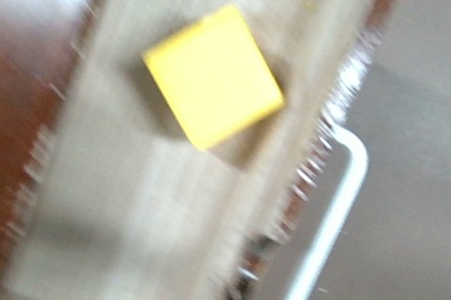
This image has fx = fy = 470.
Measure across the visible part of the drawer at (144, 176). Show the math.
Actual span ≈ 11.8 cm
Edge pixels: (41, 136), (289, 234)
Span in pixels = √((289 − 41)² + (234 − 136)²) = 267 px
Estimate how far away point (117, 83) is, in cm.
27.3
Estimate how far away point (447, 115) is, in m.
0.388
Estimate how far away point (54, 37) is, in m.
0.179
